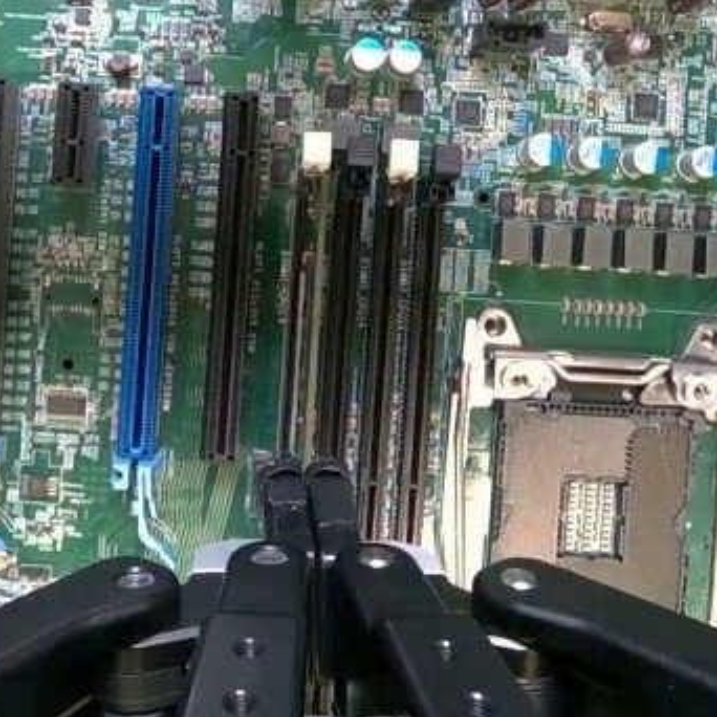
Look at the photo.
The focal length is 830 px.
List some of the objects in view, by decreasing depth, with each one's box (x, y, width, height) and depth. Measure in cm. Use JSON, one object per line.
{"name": "black memory slot", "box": [279, 180, 38, 273], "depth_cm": 20.8}
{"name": "black memory slot", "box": [358, 187, 51, 354], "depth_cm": 20.7}
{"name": "black memory slot", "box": [392, 176, 63, 367], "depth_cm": 20.6}
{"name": "black expansion slot", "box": [203, 92, 57, 367], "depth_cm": 20.5}
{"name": "blue expansion slot", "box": [113, 86, 65, 402], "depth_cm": 20.3}
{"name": "black expansion slot", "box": [50, 82, 51, 107], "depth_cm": 20.2}
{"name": "black expansion slot", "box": [314, 136, 63, 325], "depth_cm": 19.7}

